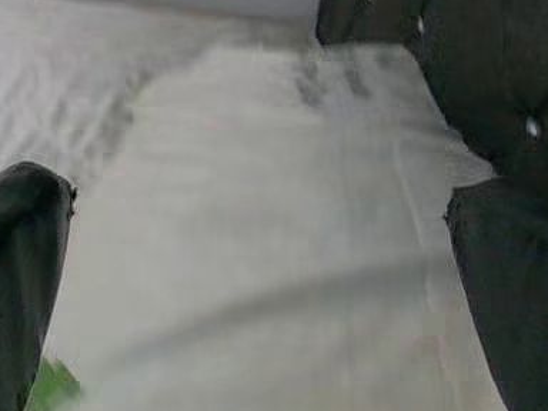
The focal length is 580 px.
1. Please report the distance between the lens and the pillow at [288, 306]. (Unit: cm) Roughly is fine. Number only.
25
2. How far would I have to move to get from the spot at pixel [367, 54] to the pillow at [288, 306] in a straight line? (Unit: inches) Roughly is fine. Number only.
16
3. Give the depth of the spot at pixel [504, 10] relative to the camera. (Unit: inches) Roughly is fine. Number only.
19
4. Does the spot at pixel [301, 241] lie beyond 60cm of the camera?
No.
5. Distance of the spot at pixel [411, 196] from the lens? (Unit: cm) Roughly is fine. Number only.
33
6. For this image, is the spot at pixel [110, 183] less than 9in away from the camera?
No.
